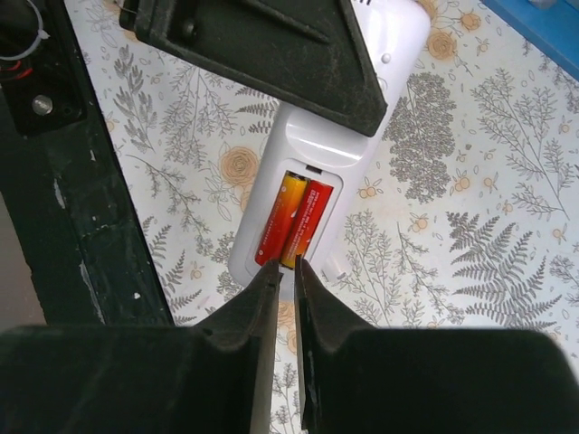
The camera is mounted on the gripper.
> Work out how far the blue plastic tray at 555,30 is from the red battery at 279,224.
Approx. 376 mm.
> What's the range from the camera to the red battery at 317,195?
Approx. 151 mm.
